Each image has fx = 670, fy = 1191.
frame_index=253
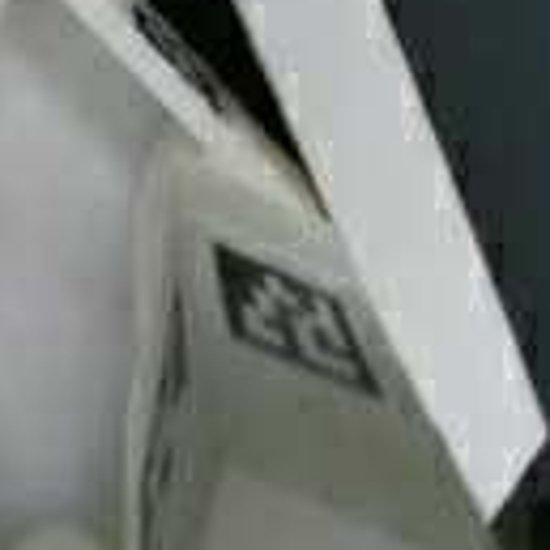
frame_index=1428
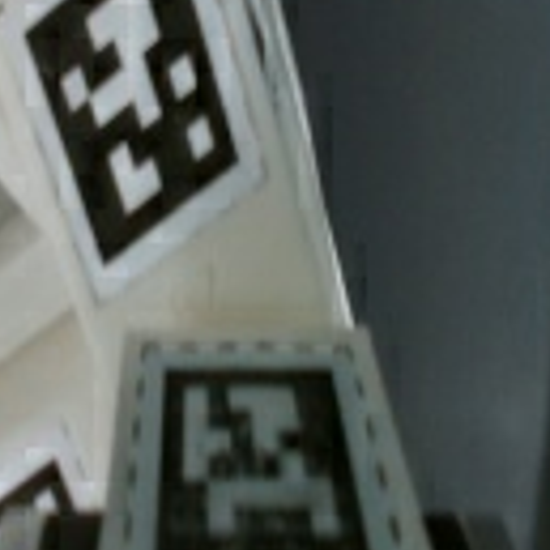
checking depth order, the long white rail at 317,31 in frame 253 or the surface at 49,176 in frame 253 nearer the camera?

The long white rail at 317,31 in frame 253.

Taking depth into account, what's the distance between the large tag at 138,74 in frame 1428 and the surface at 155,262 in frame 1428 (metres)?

About 0.017 metres.

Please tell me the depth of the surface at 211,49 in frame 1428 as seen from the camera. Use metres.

About 0.093 metres.

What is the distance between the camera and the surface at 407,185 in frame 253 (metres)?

About 0.133 metres.

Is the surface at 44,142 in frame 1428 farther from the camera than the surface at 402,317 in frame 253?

No.

